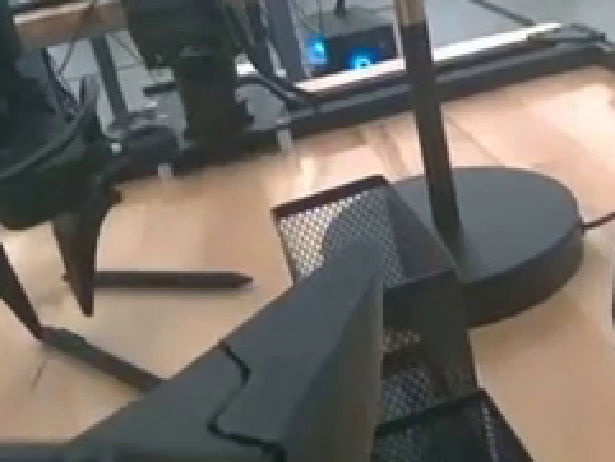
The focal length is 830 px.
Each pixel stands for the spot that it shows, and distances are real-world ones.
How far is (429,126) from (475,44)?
16.94 inches

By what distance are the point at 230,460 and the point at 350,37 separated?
2.683 m

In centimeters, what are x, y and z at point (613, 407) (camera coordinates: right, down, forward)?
(13.5, 7.8, 36.0)

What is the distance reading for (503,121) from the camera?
2.315 feet

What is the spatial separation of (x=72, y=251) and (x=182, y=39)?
0.281 m

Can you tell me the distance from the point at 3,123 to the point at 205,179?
1.060ft

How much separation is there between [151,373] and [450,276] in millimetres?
247

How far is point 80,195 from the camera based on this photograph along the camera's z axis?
463 millimetres

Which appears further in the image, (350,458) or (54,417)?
(54,417)

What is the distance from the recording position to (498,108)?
736 millimetres

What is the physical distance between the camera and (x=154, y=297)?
0.573 m

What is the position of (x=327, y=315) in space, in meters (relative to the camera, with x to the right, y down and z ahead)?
(0.002, 0.008, 0.084)

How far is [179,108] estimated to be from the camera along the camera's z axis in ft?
2.620

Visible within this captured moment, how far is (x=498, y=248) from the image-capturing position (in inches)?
17.97

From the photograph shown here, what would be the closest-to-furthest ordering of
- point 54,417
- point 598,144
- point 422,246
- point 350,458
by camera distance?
point 350,458, point 422,246, point 54,417, point 598,144

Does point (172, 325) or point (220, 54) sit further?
point (220, 54)

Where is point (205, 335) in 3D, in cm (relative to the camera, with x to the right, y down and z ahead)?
(-5.8, 6.1, 51.1)

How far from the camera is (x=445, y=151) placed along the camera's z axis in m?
0.477

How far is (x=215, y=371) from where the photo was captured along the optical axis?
7.4cm

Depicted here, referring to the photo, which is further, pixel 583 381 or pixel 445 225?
pixel 445 225

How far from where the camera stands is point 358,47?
266.4 centimetres

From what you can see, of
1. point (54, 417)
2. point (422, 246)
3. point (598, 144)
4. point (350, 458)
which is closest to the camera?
point (350, 458)

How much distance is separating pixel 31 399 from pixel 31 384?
0.054ft
